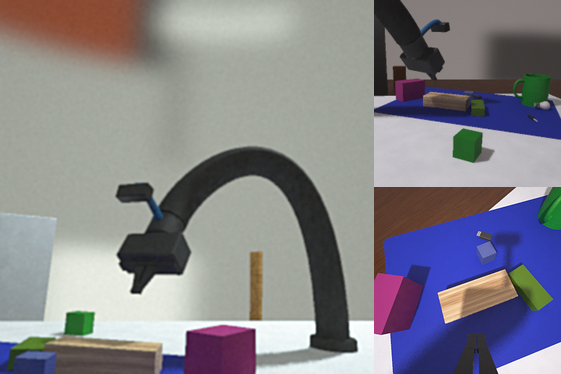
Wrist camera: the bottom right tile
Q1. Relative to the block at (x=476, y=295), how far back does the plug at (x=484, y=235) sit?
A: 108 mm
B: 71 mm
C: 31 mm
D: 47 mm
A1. B

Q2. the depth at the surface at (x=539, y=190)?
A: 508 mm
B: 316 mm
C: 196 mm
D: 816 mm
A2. B

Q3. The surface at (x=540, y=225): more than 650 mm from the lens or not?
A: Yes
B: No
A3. B

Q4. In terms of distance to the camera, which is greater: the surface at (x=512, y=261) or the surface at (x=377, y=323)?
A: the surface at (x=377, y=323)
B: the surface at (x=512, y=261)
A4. B

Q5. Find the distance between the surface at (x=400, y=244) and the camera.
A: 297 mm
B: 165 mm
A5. A

